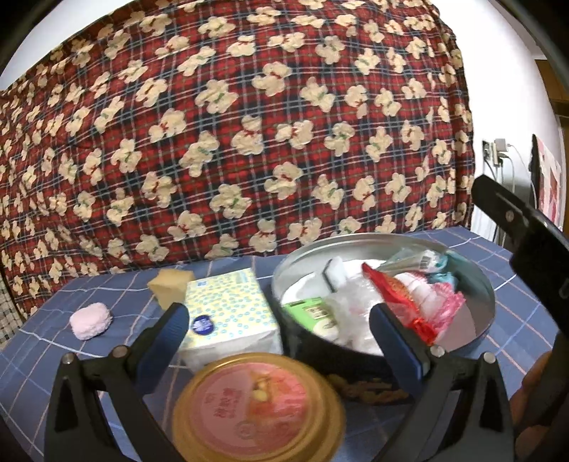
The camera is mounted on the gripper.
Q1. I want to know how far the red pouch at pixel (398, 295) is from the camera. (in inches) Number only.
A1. 7.4

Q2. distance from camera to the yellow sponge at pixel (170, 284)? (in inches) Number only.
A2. 10.8

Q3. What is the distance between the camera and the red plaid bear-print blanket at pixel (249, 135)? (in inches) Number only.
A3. 14.4

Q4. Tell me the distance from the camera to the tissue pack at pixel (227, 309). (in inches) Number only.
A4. 8.2

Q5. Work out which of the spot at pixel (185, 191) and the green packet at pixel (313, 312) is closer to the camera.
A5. green packet at pixel (313, 312)

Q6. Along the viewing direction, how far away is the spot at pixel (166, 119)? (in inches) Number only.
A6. 12.8

